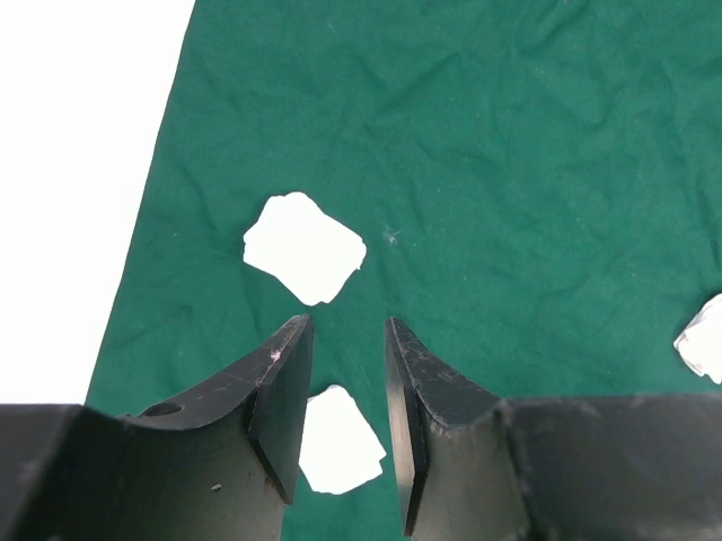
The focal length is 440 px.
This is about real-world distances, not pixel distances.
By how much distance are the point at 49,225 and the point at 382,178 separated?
0.203 m

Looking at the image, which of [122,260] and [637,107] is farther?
[637,107]

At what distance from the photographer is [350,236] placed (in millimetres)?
293

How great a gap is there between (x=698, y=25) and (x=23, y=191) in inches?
18.63

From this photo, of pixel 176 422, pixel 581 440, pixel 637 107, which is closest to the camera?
pixel 581 440

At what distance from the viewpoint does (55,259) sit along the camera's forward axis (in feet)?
0.844

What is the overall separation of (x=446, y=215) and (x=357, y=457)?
18.6 cm

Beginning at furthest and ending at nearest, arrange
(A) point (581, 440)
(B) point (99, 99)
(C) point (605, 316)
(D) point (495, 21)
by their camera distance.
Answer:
1. (C) point (605, 316)
2. (D) point (495, 21)
3. (B) point (99, 99)
4. (A) point (581, 440)

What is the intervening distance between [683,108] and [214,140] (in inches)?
13.80

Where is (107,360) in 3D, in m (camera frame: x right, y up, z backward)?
(-0.160, -0.052, -0.273)

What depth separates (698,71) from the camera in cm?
33.7

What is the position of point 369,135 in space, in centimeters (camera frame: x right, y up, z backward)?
(0.3, 9.2, -28.6)

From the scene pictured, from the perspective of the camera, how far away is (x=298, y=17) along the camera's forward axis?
26.3 cm

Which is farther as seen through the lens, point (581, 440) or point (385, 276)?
point (385, 276)

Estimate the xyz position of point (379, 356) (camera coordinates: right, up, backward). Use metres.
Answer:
(0.011, -0.057, -0.317)

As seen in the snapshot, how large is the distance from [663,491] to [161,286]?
284 millimetres

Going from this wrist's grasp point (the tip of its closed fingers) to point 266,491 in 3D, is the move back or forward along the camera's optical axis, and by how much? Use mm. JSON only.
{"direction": "back", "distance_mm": 71}

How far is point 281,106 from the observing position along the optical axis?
270 millimetres

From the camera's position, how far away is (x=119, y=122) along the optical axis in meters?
0.252

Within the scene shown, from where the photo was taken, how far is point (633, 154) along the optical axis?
13.31 inches

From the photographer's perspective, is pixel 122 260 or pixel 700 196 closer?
pixel 122 260

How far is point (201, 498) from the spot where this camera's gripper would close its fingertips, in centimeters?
9.5

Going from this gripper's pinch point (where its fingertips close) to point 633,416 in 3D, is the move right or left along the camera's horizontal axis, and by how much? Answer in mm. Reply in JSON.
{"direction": "right", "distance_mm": 26}

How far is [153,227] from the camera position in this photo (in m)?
0.266

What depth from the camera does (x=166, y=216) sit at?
26.6cm

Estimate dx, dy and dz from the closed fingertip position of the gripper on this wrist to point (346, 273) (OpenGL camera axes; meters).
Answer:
(-0.006, 0.019, -0.147)

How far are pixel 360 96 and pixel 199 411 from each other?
0.251 metres
